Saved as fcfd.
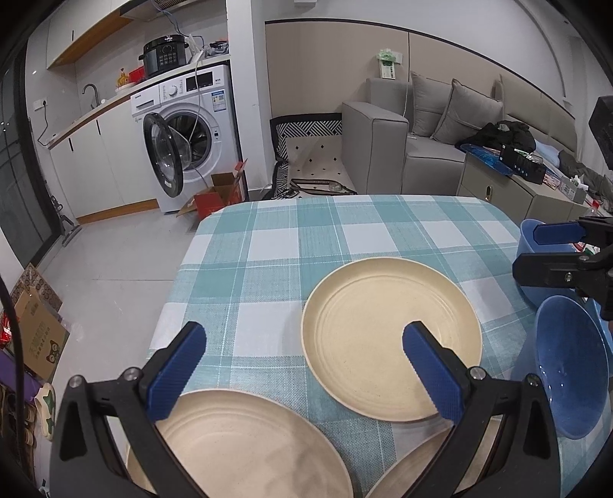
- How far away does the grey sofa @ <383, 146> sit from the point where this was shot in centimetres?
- approximately 95.6 centimetres
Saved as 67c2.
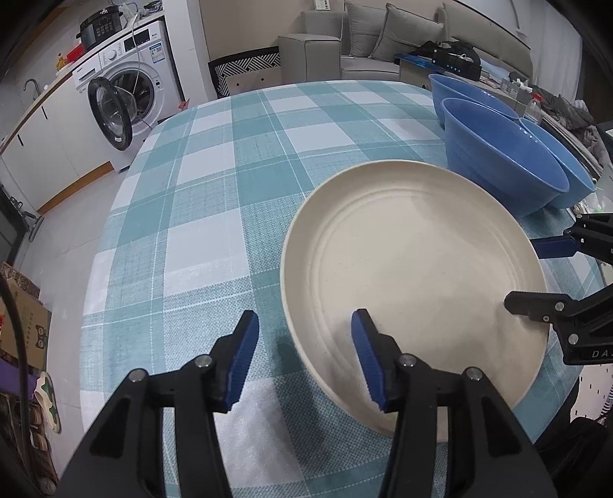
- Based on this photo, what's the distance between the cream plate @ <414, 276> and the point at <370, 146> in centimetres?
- approximately 19.4 centimetres
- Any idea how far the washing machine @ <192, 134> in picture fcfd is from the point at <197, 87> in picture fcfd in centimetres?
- approximately 26.8 centimetres
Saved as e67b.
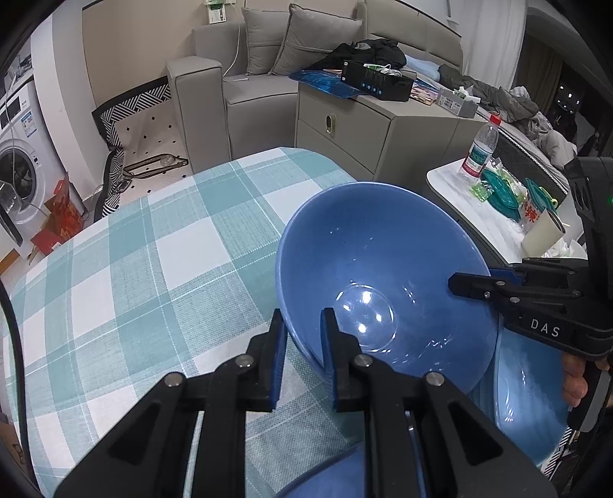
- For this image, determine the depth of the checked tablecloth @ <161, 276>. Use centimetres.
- approximately 21.7 centimetres
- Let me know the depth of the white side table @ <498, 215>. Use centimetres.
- approximately 47.0 centimetres
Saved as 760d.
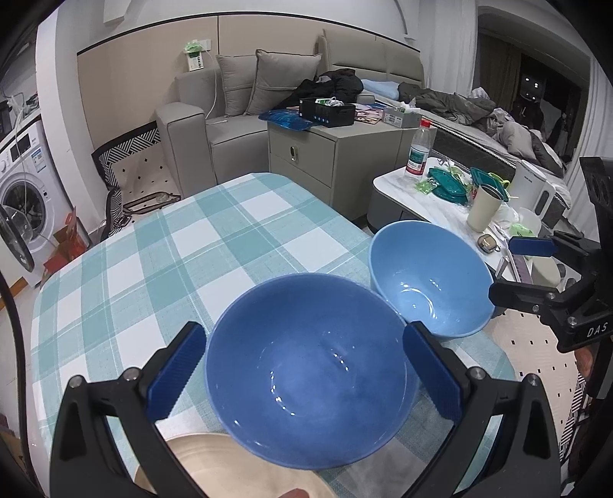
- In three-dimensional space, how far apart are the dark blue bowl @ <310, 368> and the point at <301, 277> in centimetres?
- approximately 9.4 centimetres
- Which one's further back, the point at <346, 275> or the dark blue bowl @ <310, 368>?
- the point at <346, 275>
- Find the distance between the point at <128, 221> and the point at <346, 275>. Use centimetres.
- approximately 133.7 centimetres
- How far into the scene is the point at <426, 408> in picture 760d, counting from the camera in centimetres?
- approximately 19.7 centimetres
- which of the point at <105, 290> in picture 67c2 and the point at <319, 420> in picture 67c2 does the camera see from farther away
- the point at <105, 290> in picture 67c2
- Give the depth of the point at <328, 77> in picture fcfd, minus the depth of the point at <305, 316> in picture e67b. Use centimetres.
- 118.3 centimetres
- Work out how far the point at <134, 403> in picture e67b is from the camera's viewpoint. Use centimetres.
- approximately 13.8 centimetres
